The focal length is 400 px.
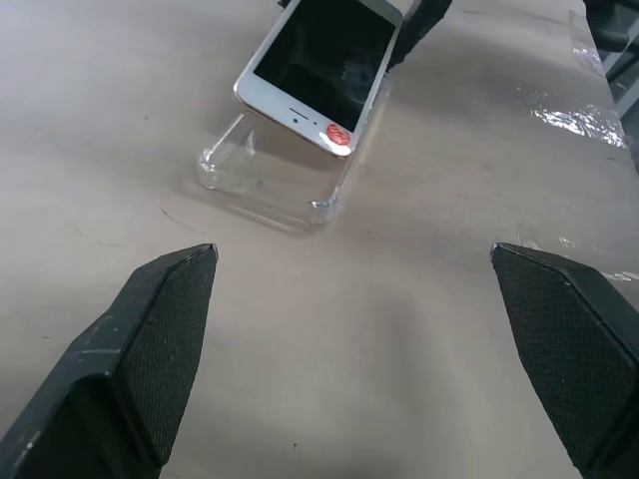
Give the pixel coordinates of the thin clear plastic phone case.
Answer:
[275,179]

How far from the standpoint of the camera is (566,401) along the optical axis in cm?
7.0

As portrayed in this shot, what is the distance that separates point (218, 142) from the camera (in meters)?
0.169

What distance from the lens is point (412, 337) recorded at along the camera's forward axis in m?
0.127

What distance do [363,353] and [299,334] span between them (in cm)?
2.1

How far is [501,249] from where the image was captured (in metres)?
0.097

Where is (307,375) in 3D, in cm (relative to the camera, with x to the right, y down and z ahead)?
(-0.4, 3.9, 11.4)

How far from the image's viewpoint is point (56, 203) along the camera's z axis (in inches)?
5.30

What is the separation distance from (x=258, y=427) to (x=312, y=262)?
5.7cm

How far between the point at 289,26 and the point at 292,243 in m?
0.105

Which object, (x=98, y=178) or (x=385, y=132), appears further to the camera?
(x=385, y=132)

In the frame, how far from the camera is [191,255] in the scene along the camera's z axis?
0.281ft

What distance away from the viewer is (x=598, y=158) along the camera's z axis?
8.31 inches

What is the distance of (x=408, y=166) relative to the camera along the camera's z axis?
0.595 feet

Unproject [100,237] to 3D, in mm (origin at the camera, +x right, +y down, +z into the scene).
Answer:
(-73, -1, 130)

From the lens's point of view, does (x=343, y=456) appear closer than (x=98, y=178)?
Yes

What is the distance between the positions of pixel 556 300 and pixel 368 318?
6.5 centimetres
